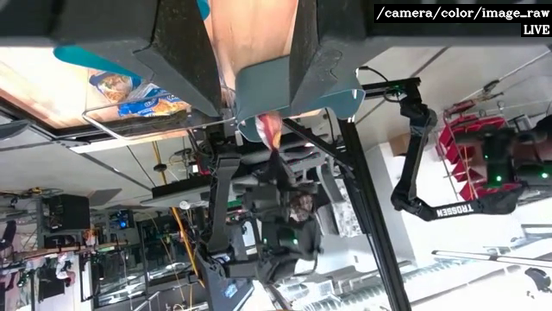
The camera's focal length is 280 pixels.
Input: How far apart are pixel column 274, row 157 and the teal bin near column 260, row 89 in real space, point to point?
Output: About 5.9in.
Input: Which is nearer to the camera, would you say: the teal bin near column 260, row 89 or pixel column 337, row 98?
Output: The teal bin near column 260, row 89.
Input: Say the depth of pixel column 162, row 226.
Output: About 207.3in.
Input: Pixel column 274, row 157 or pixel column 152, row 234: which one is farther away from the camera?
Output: Pixel column 152, row 234.
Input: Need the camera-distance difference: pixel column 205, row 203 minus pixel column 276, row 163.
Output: About 25.6in.
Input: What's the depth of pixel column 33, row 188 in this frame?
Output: About 130.6in.
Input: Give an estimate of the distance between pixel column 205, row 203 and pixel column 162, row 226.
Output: About 180.0in.
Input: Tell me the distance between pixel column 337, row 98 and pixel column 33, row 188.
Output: About 161.8in.
